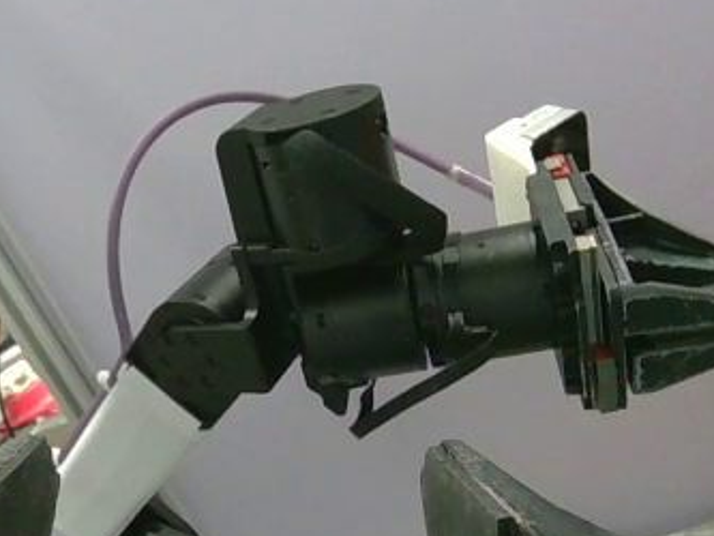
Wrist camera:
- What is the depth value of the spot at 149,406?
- Close to 41.3 centimetres.
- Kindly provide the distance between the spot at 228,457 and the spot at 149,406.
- Straight line: 38.4 centimetres.
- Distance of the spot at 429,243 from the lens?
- Maybe 35.9 centimetres.
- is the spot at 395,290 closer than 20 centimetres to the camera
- nope
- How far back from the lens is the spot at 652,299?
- About 32.0 centimetres.
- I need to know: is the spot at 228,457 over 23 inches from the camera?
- yep
